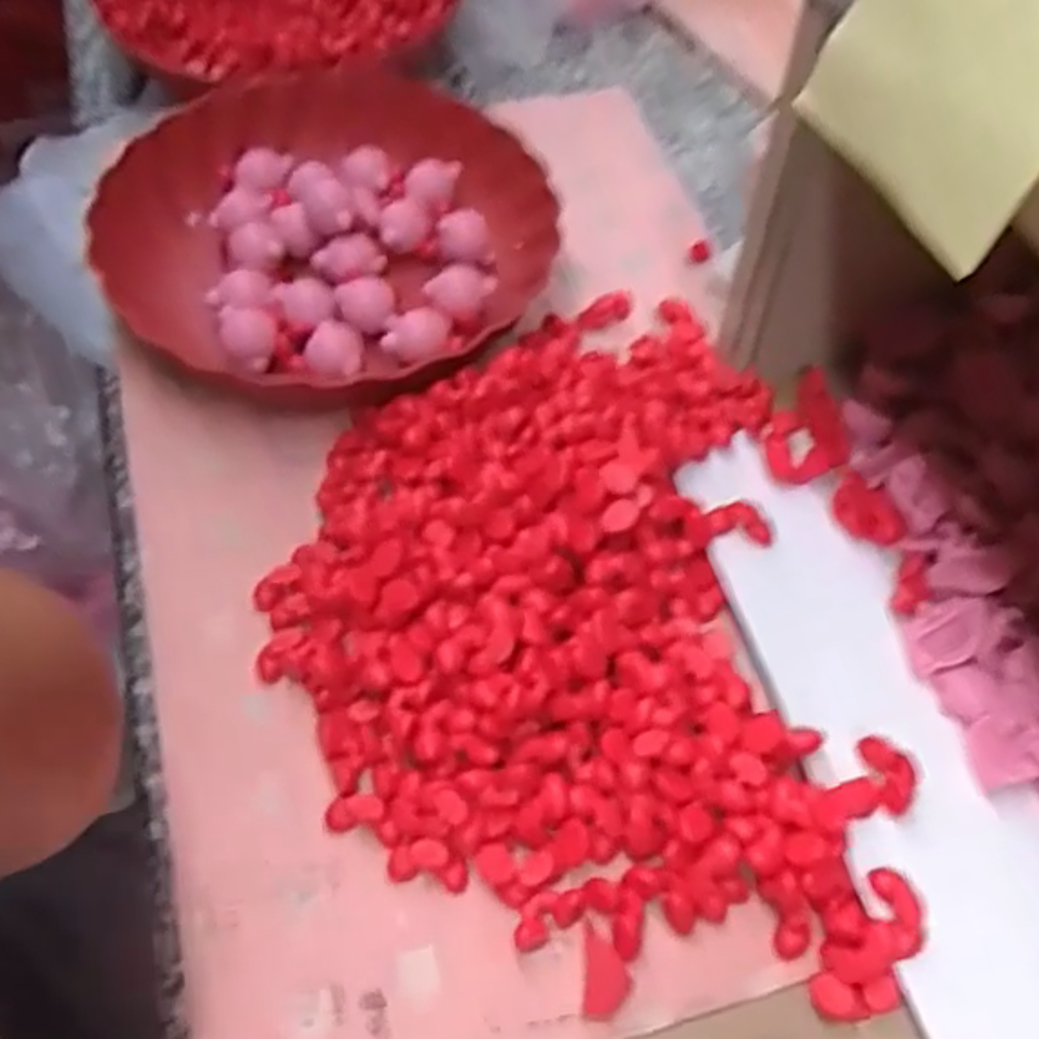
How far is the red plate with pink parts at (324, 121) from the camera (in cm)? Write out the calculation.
Endpoints: (86, 230), (560, 230)
Real span ≈ 27.3 cm
Apparent span = 560 - 86 = 474 px
Focal length ≈ 1040 px
Distance from the camera = focal length · real span / apparent span = 1040 · 27.3 / 474 = 59.9 cm
